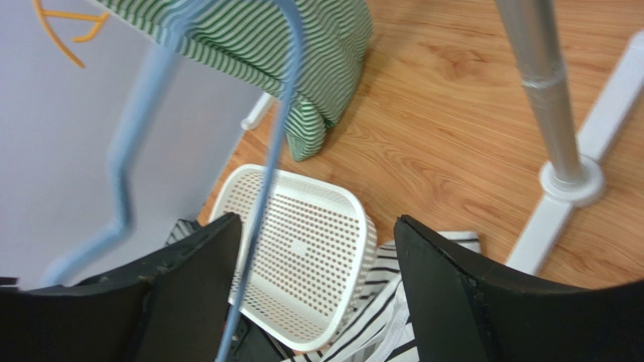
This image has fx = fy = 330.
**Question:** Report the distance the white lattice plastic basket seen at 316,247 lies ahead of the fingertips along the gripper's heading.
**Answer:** 19.6 cm.

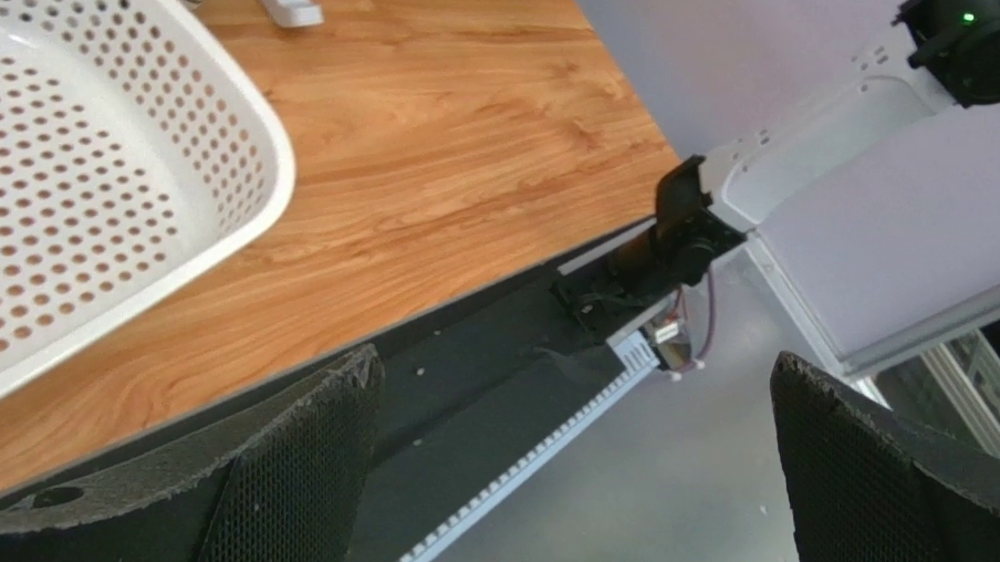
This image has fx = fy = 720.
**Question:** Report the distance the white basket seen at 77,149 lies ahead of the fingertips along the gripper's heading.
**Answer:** 25.1 cm.

